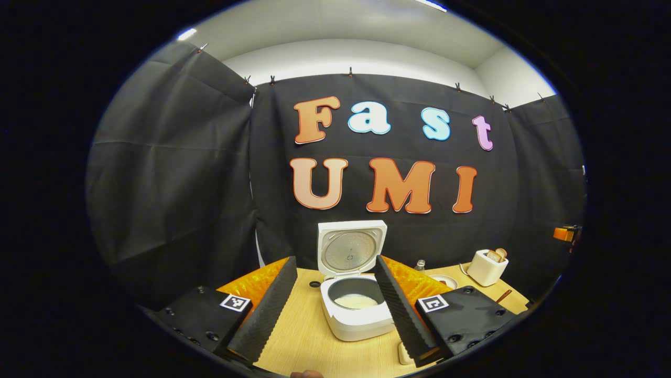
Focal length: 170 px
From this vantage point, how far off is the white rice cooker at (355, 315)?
Maybe 11.9 inches.
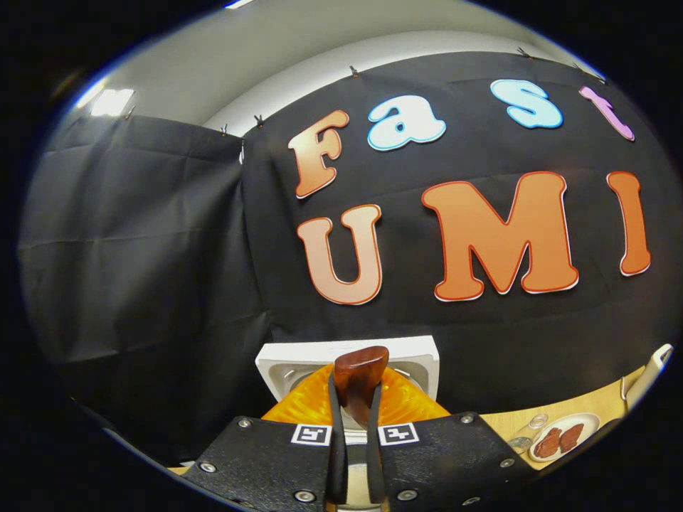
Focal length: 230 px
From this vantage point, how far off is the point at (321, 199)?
Maybe 27.7 inches.
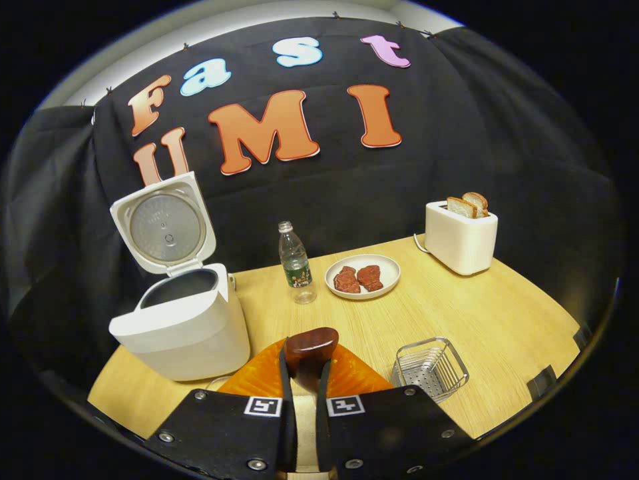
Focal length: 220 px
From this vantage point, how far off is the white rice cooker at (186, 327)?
Maybe 8.7 inches.
